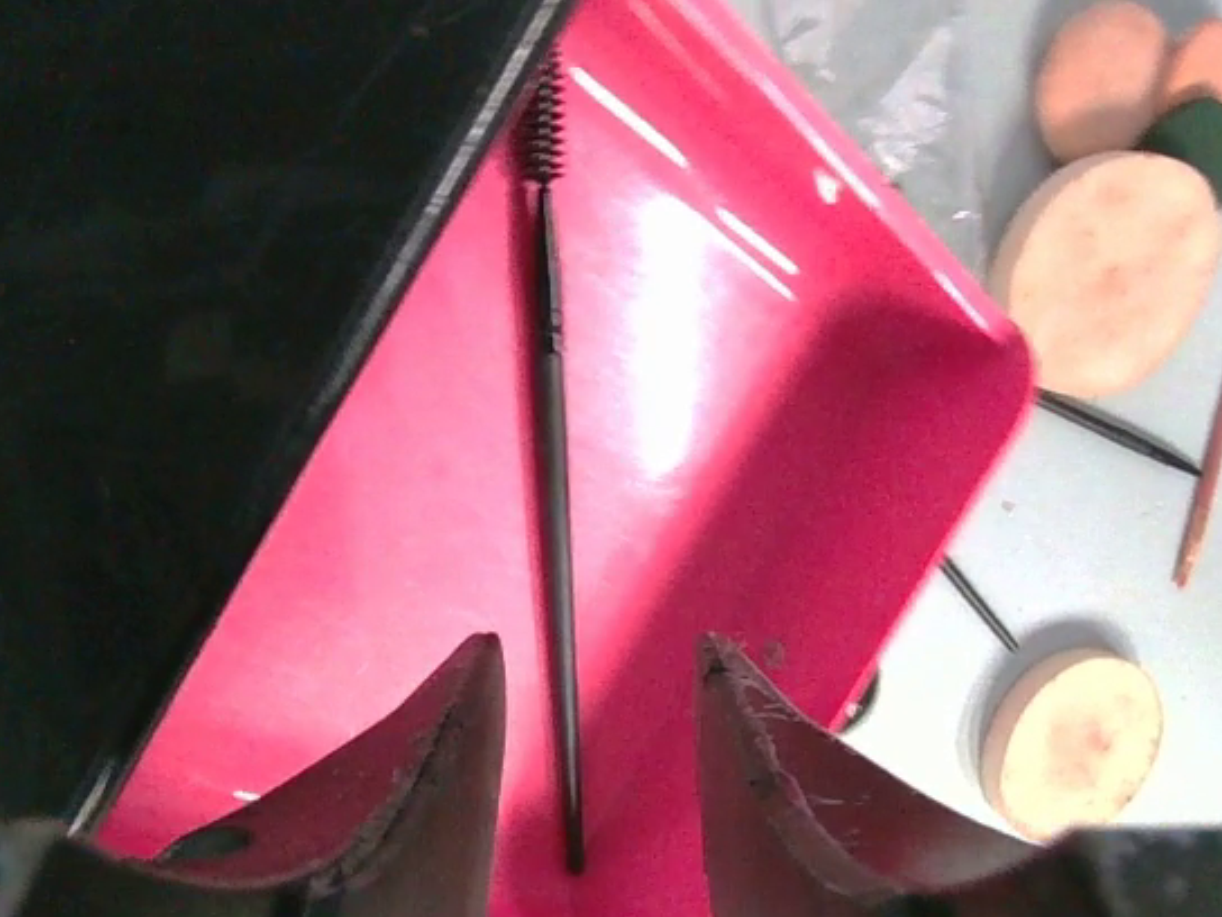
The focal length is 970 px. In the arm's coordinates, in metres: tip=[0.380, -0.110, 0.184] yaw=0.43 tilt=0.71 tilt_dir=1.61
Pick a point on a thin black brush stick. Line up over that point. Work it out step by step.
Thin black brush stick: pixel (553, 446)
Going straight down, the gripper lands at: (514, 564)
Gap right in the image ≈ 0.008 m
Gap up in the image ≈ 0.025 m
Image right, in the arm's axes = (cos(yaw), sin(yaw)) = (cos(0.43), sin(0.43)) = (0.909, 0.417)
Image up, in the arm's axes = (-sin(yaw), cos(yaw)) = (-0.417, 0.909)
Move = gap right * image right + gap up * image up = 0.008 * (0.909, 0.417) + 0.025 * (-0.417, 0.909) = (-0.003, 0.026) m
Goal = tip + move = (0.380, -0.110) + (-0.003, 0.026) = (0.377, -0.084) m
Length of the move = sqrt((-0.003)^2 + 0.026^2) = 0.026 m
Lined up already (within 0.02 m)? 0.026 >= 0.02, so no
